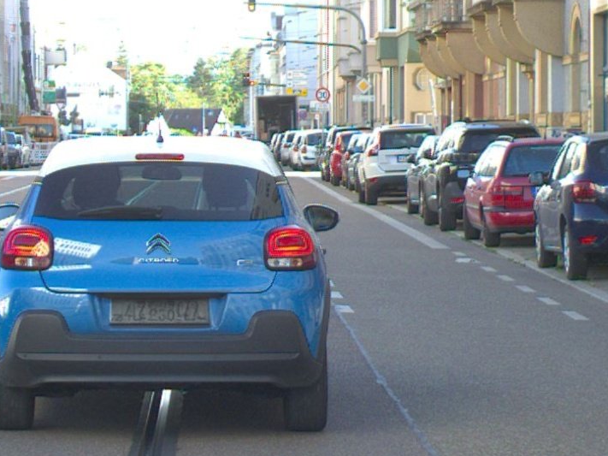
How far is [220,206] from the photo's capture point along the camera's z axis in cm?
1385

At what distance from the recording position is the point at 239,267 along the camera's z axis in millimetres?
13744

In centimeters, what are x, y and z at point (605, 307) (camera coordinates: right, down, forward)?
(280, 73, 2731)

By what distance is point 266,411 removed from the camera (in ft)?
47.5

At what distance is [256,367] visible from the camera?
13.6 meters

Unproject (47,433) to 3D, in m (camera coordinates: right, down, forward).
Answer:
(-1.23, 0.98, 14.08)

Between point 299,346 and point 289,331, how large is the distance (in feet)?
0.30

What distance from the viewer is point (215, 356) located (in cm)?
1367

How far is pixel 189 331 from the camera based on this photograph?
1365 cm

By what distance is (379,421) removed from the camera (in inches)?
632

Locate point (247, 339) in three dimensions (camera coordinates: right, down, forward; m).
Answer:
(-0.26, 0.52, 13.66)

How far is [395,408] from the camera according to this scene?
16947 millimetres

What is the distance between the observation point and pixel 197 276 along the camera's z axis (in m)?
13.7
